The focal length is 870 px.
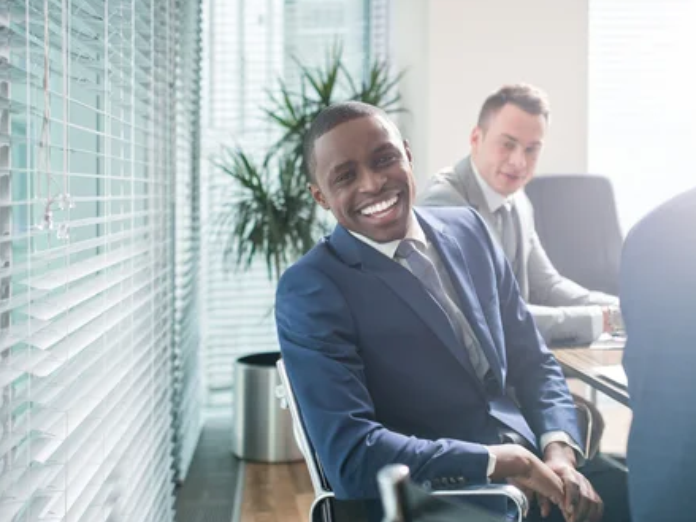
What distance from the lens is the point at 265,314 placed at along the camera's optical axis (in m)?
4.24

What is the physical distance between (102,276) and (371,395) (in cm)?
78

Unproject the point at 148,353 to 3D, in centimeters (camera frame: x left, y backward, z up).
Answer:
(59, -260, -27)

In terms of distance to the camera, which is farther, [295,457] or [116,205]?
[295,457]

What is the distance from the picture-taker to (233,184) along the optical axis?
4.42m

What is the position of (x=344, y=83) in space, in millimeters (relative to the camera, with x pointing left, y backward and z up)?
(15, -4491, 913)

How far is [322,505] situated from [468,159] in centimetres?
162

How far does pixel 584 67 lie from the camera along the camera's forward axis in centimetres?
416

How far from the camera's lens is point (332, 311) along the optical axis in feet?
5.23

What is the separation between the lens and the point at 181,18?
3373 mm

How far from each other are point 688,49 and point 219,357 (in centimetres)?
292

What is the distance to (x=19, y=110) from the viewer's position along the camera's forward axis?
137 centimetres

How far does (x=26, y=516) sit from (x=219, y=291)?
3.10 m

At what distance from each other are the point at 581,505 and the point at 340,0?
3.47 metres

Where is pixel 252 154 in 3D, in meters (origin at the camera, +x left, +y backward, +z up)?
(0.48, -4.46, 0.54)

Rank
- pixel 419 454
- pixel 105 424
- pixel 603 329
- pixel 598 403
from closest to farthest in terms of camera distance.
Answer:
pixel 419 454 < pixel 105 424 < pixel 603 329 < pixel 598 403

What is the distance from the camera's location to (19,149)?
10.9 ft

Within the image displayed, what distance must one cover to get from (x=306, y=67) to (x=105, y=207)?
2585 millimetres

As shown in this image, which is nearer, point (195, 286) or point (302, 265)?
point (302, 265)

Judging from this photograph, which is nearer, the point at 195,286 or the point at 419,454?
the point at 419,454

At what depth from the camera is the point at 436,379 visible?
65.2 inches

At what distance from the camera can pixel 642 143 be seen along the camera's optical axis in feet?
14.7

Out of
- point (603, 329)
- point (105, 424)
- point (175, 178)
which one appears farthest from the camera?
point (175, 178)
